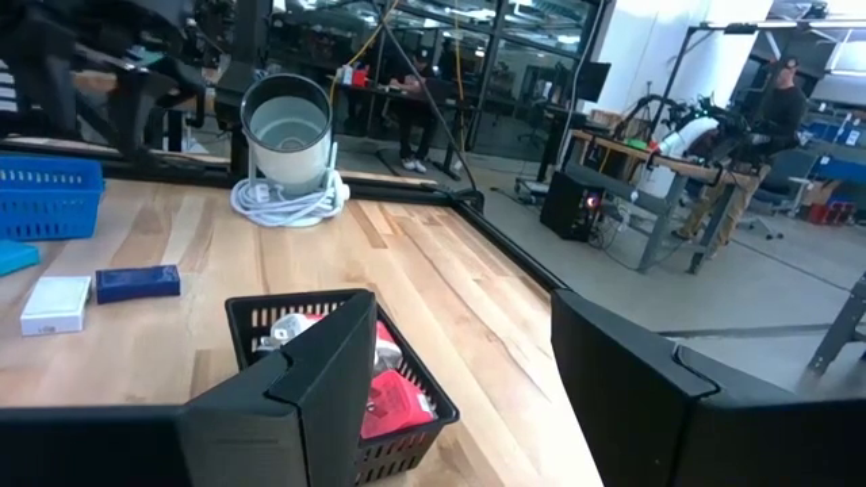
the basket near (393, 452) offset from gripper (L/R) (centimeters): left by 3.3
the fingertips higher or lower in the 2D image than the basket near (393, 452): higher
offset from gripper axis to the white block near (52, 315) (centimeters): left by 29.1, then down by 10.7
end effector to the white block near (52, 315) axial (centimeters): 18.6
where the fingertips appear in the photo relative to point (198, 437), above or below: above
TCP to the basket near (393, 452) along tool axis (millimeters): 99
